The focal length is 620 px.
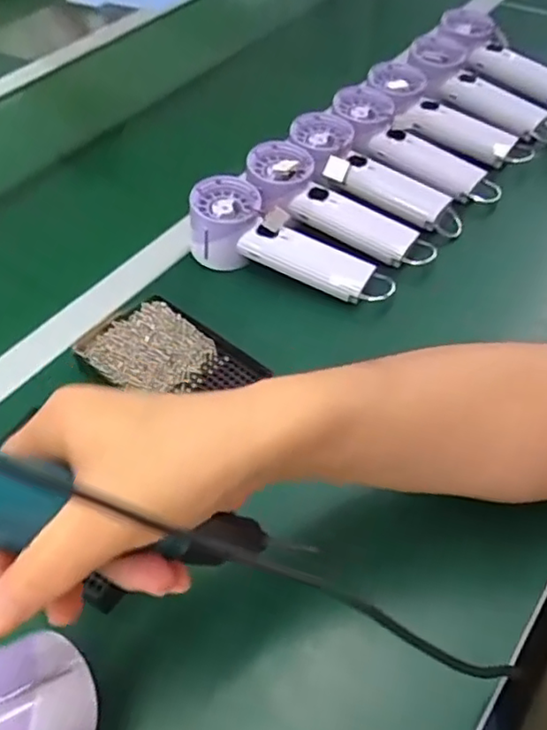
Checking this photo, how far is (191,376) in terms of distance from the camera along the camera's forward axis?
481 mm

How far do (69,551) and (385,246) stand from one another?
1.384ft

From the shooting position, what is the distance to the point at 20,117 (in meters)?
1.16

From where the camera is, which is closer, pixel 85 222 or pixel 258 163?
pixel 258 163

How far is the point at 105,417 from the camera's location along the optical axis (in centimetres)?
25.4

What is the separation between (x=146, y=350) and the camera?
48.7 cm

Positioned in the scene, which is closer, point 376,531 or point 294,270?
point 376,531

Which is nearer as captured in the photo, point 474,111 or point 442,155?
point 442,155

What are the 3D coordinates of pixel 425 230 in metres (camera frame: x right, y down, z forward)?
(0.143, -0.127, 0.590)

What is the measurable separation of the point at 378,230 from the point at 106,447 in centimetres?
40.2

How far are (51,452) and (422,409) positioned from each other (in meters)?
0.17

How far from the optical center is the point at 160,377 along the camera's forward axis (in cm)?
47.7

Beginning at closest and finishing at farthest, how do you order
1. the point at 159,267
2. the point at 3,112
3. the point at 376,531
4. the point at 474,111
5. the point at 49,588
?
1. the point at 49,588
2. the point at 376,531
3. the point at 159,267
4. the point at 474,111
5. the point at 3,112

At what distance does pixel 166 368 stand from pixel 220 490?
9.35 inches

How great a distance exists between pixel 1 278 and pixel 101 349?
0.68 metres

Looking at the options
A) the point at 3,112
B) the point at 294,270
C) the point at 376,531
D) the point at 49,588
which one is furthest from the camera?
the point at 3,112

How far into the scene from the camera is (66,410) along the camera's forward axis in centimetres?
25.8

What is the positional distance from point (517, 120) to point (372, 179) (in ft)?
0.72

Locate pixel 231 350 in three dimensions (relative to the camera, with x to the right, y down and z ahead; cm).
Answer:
(-3.4, -1.2, 49.3)

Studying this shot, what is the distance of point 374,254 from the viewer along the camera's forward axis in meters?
0.58

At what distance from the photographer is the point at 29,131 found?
3.912 feet

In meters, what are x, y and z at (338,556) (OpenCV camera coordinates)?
(0.043, 0.129, 0.422)

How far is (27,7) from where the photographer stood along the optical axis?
4.212 ft
